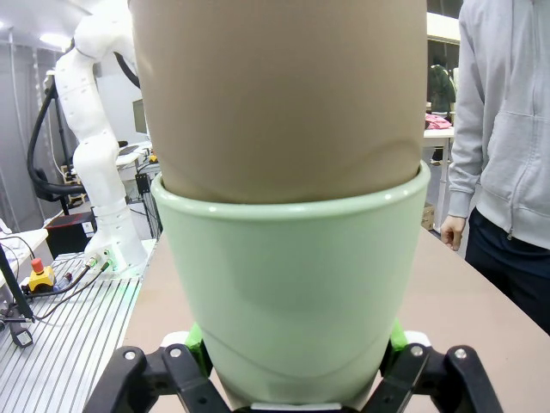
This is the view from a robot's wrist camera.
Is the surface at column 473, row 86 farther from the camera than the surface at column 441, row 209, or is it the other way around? the surface at column 441, row 209
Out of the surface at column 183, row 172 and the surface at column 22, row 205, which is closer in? the surface at column 183, row 172
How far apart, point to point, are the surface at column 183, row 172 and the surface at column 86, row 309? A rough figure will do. 835 mm
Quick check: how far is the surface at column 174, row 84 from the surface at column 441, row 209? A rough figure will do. 2819 mm
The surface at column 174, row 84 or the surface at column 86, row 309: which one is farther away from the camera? the surface at column 86, row 309
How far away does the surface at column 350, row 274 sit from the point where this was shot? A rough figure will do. 66 mm
